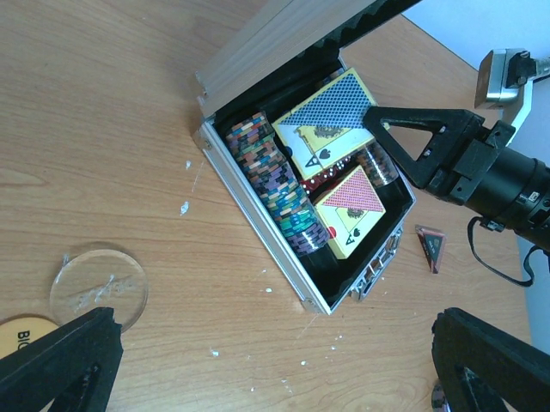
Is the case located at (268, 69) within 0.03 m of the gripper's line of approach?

Nope.

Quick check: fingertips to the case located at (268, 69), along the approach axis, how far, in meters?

0.144

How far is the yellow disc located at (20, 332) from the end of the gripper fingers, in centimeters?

19.5

